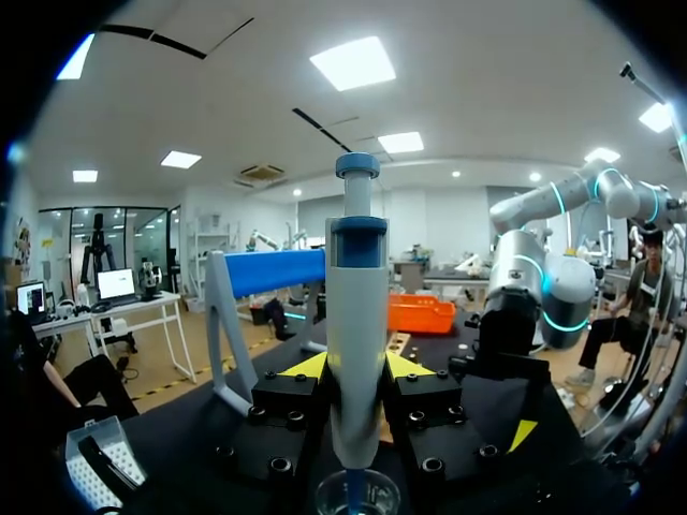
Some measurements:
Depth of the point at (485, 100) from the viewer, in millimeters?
1667 millimeters
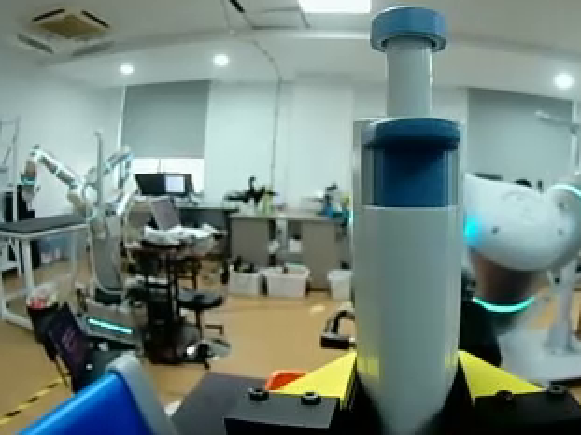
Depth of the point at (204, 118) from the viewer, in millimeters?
5666 millimeters
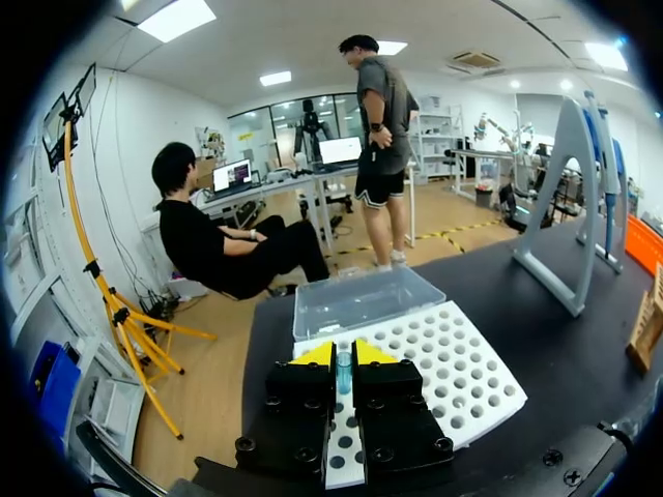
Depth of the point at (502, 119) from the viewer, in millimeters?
3689 millimeters
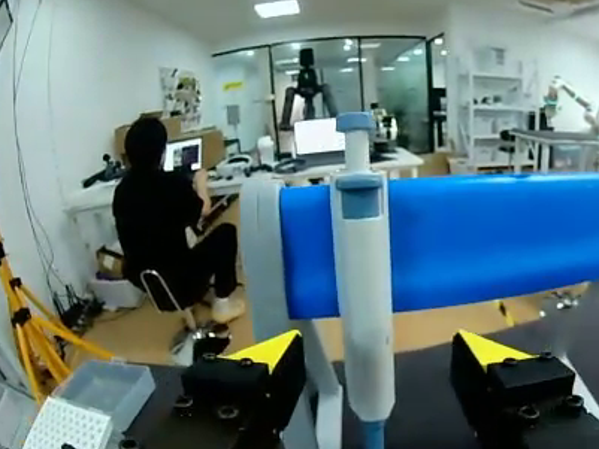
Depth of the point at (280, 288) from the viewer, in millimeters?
157 millimeters
